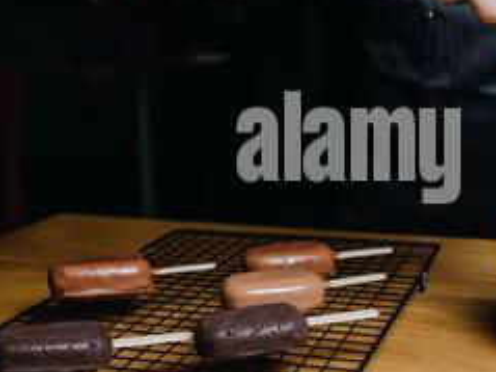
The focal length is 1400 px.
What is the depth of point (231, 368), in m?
0.883
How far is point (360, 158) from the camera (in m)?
1.287
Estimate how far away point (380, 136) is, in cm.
127.2
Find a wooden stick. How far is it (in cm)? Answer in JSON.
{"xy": [152, 339], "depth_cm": 88.4}
